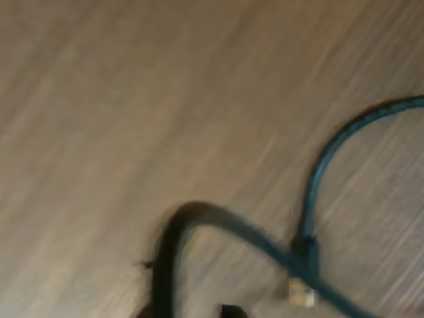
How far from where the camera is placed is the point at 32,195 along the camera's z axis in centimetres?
25.7

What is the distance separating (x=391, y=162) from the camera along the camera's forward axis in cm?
23.3

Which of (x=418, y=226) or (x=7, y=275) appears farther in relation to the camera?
(x=7, y=275)

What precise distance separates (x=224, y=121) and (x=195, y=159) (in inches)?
1.00

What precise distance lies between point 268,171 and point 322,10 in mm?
90

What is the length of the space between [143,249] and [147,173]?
0.040 meters

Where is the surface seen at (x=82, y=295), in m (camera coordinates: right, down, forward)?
(-0.069, 0.073, 0.245)

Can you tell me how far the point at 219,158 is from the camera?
24.5 cm

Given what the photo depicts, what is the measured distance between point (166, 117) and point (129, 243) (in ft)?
0.228

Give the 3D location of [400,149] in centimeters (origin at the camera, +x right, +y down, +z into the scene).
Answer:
(9.3, -0.5, 23.3)

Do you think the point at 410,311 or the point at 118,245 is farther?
the point at 118,245

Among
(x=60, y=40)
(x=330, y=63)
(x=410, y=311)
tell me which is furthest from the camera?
(x=60, y=40)

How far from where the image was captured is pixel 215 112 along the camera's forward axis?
0.249m

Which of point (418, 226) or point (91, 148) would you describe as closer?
point (418, 226)

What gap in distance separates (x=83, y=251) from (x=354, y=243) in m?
0.140

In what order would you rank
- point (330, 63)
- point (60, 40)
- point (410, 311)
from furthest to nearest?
point (60, 40), point (330, 63), point (410, 311)

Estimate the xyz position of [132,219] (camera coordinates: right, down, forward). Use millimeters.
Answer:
(-43, 32, 247)

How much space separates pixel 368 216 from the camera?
0.231 m

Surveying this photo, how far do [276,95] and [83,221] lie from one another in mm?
124

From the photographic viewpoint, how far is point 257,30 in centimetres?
25.1

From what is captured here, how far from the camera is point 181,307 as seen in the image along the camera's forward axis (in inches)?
9.33

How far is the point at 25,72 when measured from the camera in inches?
10.55

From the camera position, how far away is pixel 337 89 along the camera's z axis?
241mm
